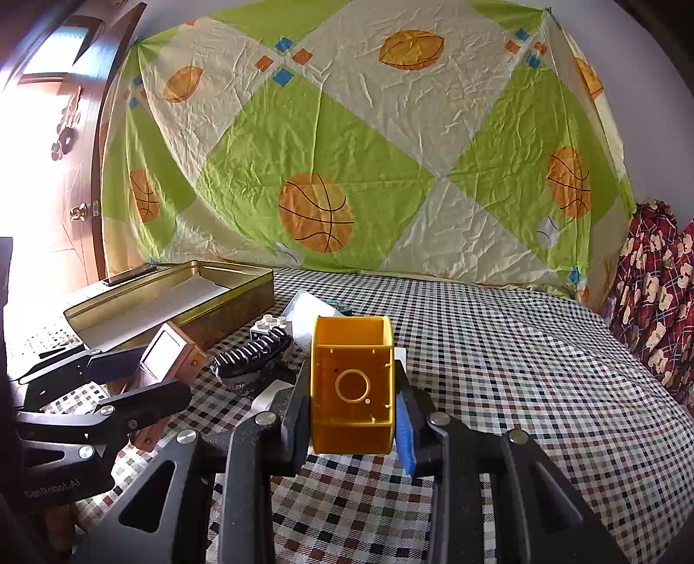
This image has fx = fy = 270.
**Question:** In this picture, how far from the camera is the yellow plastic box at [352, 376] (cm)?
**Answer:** It's roughly 9.9 centimeters from the lens.

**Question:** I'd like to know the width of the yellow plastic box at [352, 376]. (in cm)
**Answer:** It measures about 3.1 centimeters.

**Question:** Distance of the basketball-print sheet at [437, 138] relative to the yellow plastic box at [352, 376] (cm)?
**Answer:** Around 48.5 centimeters, point to point.

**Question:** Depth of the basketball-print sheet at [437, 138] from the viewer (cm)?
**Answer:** Roughly 41.5 centimeters from the viewpoint.

